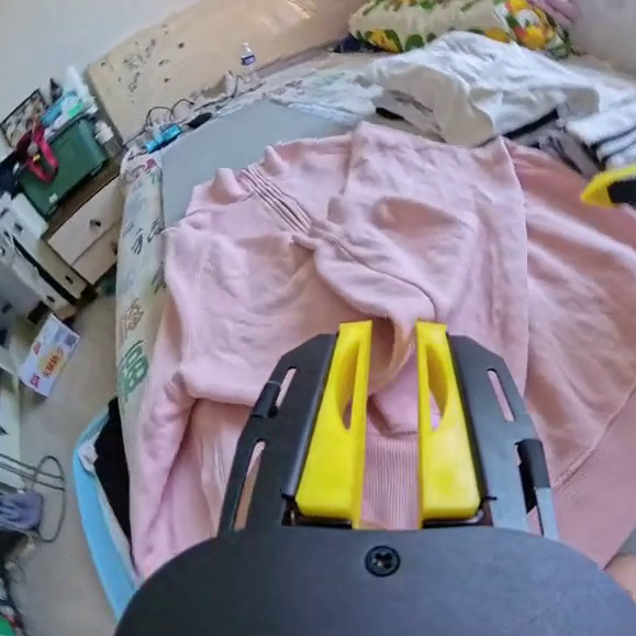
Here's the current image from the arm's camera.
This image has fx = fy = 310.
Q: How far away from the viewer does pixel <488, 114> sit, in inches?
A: 17.1 inches.
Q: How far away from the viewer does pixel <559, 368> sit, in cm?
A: 20.8 centimetres, roughly.
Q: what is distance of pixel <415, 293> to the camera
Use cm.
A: 28.0 centimetres from the camera.
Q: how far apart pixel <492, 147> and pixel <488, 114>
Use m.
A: They're about 0.131 metres apart.
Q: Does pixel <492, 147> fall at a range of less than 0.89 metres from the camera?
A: Yes.
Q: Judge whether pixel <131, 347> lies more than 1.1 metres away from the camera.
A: No.
